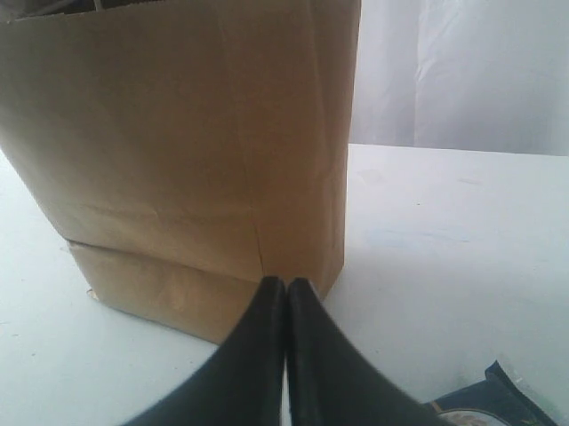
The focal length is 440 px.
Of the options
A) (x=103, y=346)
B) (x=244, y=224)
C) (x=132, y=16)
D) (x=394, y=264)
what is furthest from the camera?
(x=394, y=264)

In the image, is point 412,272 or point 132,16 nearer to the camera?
point 132,16

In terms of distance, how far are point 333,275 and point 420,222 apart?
152mm

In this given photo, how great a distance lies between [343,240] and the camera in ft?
1.388

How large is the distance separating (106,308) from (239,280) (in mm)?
178

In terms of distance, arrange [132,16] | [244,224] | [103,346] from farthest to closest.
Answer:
[103,346] → [244,224] → [132,16]

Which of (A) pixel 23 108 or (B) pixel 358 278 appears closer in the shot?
(A) pixel 23 108

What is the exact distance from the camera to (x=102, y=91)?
0.268 meters

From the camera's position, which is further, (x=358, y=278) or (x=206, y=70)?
(x=358, y=278)

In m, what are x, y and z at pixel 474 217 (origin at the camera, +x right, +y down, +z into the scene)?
(0.222, 0.029, 0.512)

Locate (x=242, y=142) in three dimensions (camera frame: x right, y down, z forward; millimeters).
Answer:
(-24, -30, 259)

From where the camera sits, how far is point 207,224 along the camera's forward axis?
1.000 ft

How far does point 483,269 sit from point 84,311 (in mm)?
388

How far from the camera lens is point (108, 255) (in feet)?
1.276

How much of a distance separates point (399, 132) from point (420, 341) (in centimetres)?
50.3

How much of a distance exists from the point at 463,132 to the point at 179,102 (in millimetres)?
623

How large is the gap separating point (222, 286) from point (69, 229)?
153 millimetres

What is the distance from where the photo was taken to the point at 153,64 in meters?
0.245

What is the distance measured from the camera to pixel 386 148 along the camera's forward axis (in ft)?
2.348

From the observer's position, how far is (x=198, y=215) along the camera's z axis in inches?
11.88

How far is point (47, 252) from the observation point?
0.522 meters

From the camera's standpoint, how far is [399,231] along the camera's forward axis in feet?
1.640

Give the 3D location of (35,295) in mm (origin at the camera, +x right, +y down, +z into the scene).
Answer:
(-253, 105, 451)
